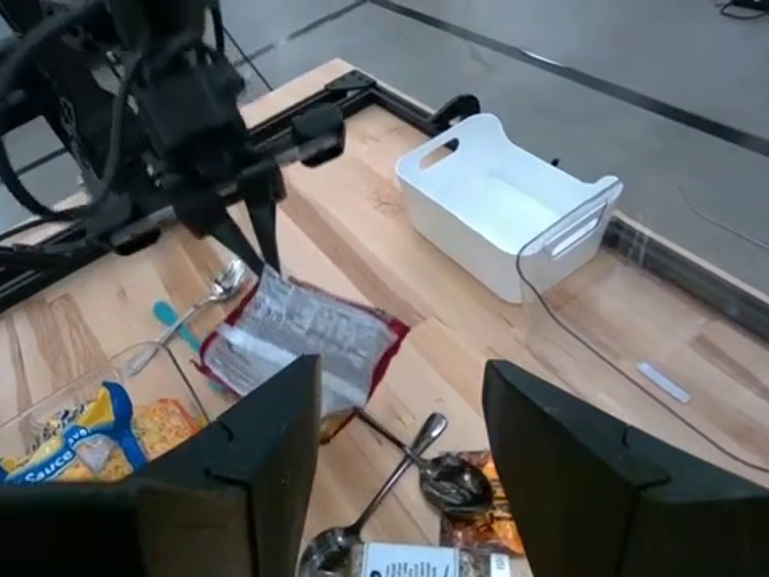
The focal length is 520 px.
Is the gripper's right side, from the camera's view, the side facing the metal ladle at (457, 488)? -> Yes
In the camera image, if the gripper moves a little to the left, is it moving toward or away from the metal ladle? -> Away from
